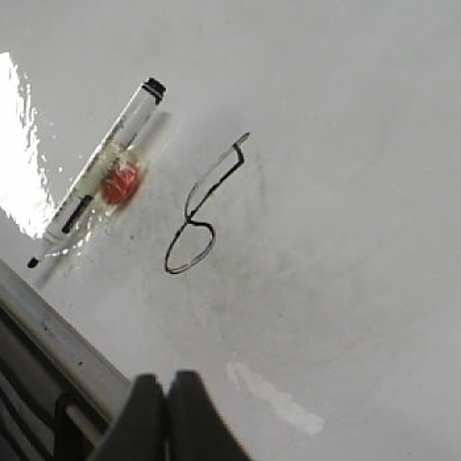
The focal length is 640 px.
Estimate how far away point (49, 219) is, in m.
0.452
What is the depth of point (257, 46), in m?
0.381
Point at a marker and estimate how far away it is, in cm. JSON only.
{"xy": [73, 211], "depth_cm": 40.8}
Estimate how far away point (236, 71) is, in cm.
38.4
